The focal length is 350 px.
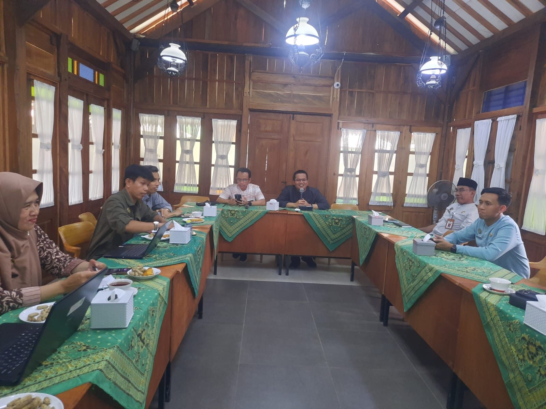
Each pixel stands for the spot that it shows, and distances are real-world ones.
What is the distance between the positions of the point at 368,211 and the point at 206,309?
2.95m

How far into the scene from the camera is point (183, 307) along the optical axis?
7.76 ft

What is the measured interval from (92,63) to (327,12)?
4.06 meters

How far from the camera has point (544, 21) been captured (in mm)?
4359

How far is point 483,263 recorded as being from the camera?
2596mm

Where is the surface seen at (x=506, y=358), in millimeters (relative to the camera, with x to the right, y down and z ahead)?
(1113, 735, 1657)

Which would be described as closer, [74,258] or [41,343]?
[41,343]

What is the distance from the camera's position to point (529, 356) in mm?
1524

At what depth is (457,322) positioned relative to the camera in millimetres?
2174

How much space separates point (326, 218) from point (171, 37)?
4387 millimetres

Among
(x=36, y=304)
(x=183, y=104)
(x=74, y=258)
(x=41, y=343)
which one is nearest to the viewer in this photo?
(x=41, y=343)

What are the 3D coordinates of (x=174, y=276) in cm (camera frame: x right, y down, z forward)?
(-58, 42, 204)

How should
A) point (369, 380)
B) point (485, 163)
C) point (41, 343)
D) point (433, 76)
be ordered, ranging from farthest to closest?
point (485, 163)
point (433, 76)
point (369, 380)
point (41, 343)

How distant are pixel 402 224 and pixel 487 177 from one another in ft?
7.30

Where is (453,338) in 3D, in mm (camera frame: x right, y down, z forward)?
(1138, 850, 2197)

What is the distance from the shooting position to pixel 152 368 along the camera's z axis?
5.14 feet

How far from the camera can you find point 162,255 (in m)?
2.33

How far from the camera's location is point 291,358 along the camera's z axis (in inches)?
104

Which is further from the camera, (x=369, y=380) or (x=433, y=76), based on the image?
(x=433, y=76)

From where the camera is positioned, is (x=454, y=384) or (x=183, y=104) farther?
(x=183, y=104)

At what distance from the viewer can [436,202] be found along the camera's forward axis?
5184 mm

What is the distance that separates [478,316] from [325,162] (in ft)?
16.0

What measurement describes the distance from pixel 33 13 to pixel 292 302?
151 inches
